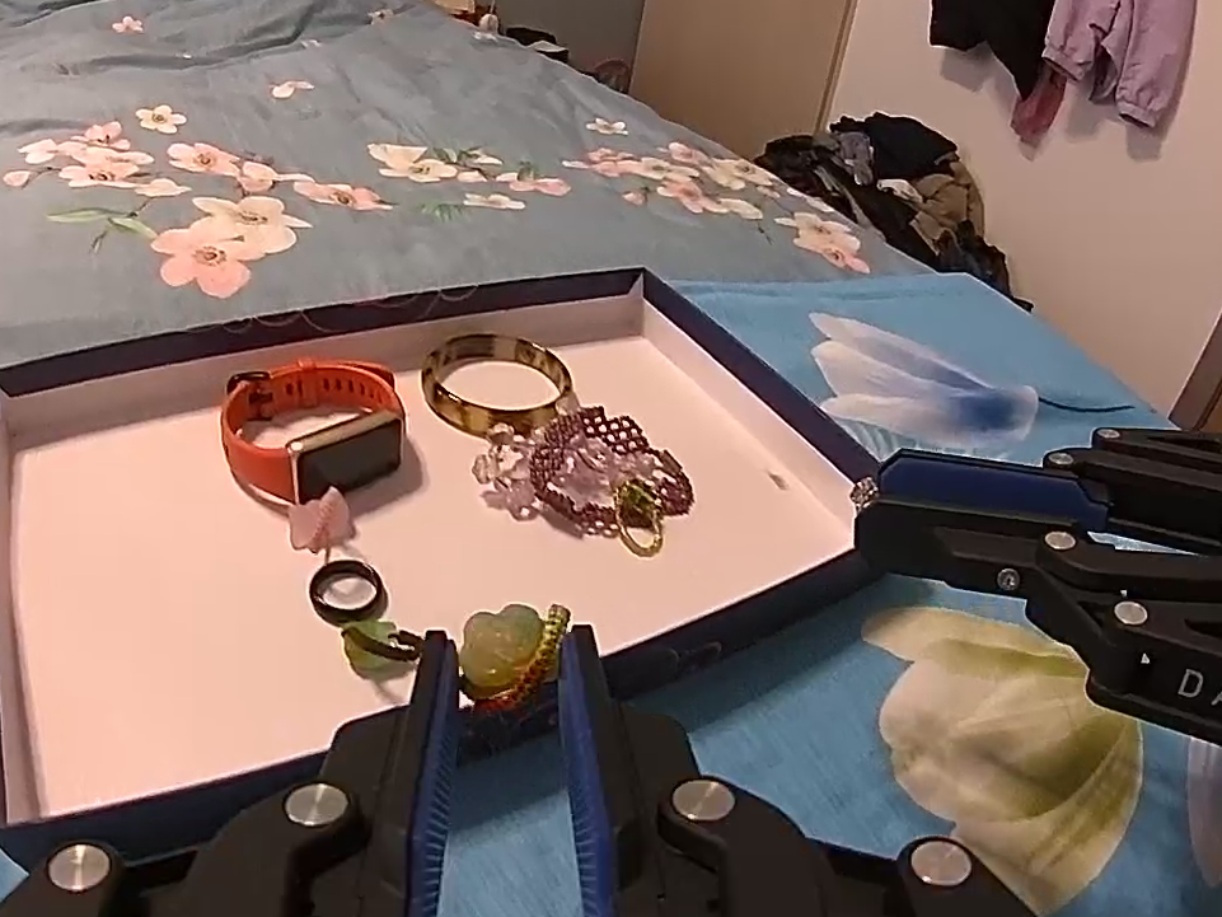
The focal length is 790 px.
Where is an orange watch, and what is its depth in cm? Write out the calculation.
Location: (356, 452)
Endpoints: (224, 447), (402, 409)
Apparent size = sqrt((402 - 224)**2 + (447 - 409)**2) = 182 px
Real size ~ 6.2 cm
Distance from the camera = focal length * real size / apparent size = 790 * 6.2 / 182 = 26.9 cm
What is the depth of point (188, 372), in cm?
28.5
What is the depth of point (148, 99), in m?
0.819
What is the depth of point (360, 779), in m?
0.087
